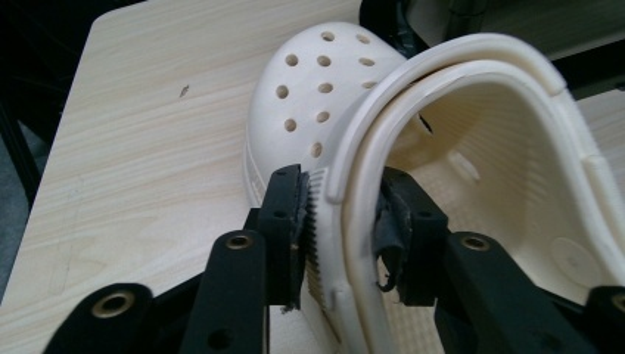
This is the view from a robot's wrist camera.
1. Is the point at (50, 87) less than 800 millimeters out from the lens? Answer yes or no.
no
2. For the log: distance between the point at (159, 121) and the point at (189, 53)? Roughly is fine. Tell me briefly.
~93 millimeters
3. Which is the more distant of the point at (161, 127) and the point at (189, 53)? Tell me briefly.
The point at (189, 53).
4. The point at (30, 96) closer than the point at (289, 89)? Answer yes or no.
no
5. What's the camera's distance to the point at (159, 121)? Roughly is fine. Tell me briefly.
Depth: 254 millimeters.
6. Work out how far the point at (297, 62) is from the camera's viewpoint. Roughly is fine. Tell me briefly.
It's 164 millimeters away.
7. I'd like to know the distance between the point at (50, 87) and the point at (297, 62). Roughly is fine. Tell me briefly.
Close to 1293 millimeters.
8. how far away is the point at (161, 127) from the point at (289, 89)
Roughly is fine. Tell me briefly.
About 145 millimeters.
